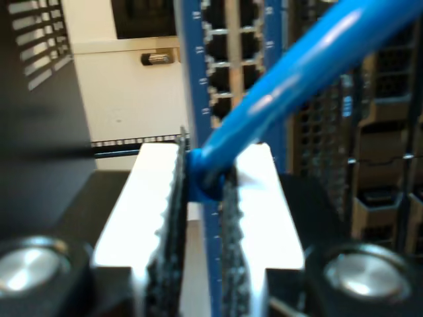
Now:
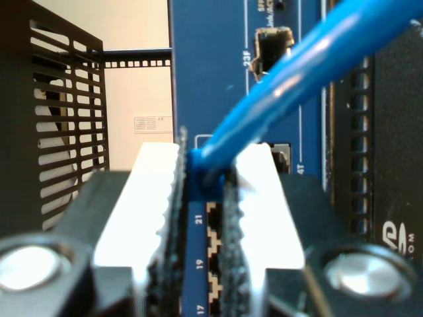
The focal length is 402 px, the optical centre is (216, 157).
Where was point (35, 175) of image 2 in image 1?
[4, 7]
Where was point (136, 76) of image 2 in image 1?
out of view
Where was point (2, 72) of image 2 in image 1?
out of view
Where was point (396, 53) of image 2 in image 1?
out of view
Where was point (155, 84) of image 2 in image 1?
out of view
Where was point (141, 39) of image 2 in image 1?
out of view
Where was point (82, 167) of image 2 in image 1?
[41, 7]
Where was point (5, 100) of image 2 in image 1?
out of view
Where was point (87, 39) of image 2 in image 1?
out of view
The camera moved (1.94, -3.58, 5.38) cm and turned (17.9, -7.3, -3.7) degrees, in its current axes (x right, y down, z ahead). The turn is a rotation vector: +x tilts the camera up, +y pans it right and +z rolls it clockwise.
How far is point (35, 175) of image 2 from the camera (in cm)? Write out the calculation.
Match in image 1: (4, 7)
Lens distortion: small
With the camera's turn undone = (4, 7) rotated by (-17.9, 7.3, 3.7) degrees = (82, 133)
Parallax in x = 82 − 35 = 47 px
Pixels from centre = 82 − 216 = -134 px
Depth = (focal length × move right − pixels from centre × move ahead) ÷ parallax = (402 × 1.94 − (-134) × 5.38) ÷ 47 = (779.88 − (-720.92)) ÷ 47 = 1500.8 ÷ 47 = 31.9 cm
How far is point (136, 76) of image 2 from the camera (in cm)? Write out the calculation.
Match in image 1: out of view, so can't triangulate
Depth by eye ≈ 232.8 cm
